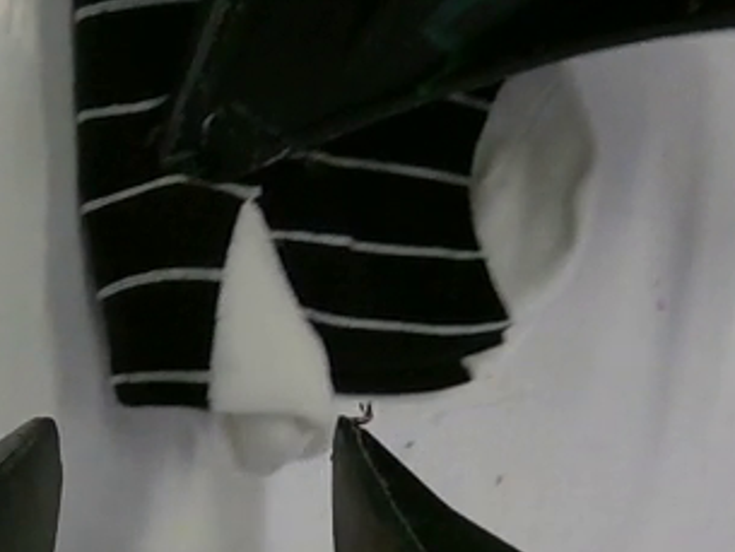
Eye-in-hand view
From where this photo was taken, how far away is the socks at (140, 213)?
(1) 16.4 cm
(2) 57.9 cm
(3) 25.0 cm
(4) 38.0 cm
(1)
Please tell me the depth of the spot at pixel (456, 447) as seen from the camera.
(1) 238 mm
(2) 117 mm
(1)
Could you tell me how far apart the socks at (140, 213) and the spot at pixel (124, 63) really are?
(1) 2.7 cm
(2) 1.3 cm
(1)
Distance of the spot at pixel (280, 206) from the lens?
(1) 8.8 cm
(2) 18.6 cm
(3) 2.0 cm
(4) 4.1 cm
(2)
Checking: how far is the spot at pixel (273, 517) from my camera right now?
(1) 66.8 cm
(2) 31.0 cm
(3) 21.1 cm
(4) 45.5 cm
(3)
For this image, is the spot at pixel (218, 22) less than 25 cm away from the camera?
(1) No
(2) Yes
(2)
